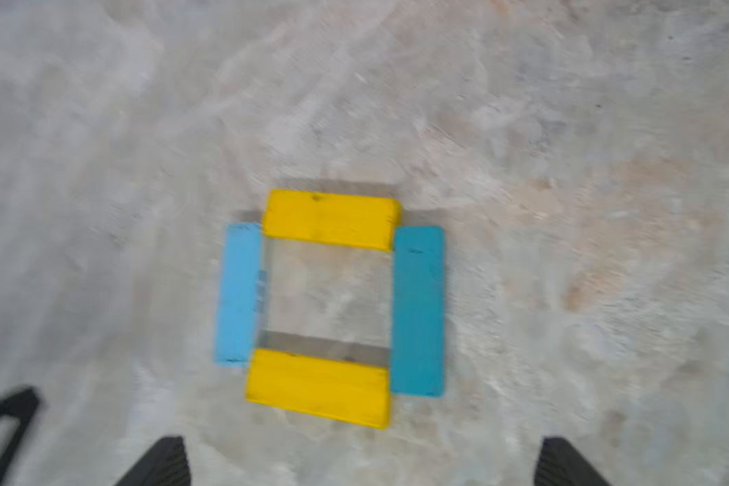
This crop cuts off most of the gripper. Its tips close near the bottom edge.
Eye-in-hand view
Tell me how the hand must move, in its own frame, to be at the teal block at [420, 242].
2.9cm to the right, 5.7cm down, 17.4cm forward
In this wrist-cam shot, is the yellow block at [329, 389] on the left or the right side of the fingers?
left
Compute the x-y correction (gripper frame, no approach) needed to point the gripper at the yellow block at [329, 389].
2.5cm to the left, 12.7cm down
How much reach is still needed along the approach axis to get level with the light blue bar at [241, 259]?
19.9cm
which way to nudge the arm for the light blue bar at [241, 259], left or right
left
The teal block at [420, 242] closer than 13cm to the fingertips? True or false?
false
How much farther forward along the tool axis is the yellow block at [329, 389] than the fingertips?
13.5cm
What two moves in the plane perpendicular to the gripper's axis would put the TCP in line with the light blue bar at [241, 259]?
8.7cm to the left, 8.6cm down
